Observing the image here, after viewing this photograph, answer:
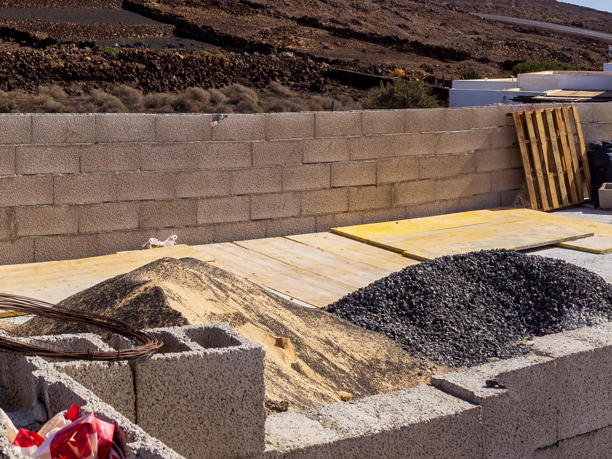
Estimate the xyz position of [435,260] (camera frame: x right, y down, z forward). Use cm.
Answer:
(103, 24, 914)

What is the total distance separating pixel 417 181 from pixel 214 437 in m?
9.65

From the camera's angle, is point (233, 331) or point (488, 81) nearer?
point (233, 331)

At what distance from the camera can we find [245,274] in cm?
985

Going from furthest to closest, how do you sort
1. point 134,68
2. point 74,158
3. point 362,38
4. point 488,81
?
point 362,38 → point 134,68 → point 488,81 → point 74,158

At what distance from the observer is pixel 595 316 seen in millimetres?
7762

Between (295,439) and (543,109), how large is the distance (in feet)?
36.1

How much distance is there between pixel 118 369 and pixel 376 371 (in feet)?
12.2

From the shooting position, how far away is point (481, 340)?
7544mm

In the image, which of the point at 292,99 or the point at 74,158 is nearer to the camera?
the point at 74,158

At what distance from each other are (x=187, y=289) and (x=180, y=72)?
37083 mm

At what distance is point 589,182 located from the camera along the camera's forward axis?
547 inches

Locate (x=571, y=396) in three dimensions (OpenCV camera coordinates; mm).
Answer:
(897, 567, 3821)

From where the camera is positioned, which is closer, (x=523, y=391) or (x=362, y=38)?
(x=523, y=391)

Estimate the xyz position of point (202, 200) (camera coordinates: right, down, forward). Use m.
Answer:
(-0.94, -0.26, 11.20)

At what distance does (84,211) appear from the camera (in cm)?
1062

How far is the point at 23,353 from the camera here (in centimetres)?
298

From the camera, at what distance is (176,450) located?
10.3ft

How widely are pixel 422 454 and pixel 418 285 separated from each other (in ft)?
15.6

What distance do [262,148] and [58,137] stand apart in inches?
76.8

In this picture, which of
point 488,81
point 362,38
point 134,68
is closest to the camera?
point 488,81

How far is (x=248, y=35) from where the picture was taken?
54.4 meters

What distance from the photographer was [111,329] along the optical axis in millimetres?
3304
